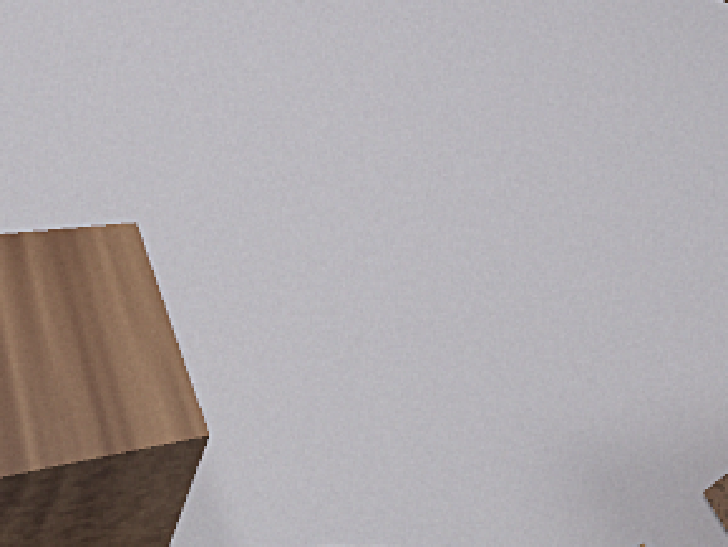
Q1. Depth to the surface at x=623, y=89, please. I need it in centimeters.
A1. Roughly 35.5 cm from the viewpoint.

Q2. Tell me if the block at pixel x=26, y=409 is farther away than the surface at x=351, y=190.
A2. Nope

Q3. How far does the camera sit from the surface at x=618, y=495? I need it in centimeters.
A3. The depth is 21.2 cm.

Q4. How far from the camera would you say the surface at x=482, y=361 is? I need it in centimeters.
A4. The camera is 22.7 cm from the surface at x=482, y=361.

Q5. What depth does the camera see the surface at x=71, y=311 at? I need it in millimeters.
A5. Around 137 mm.

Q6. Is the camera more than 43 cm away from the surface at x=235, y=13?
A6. Nope

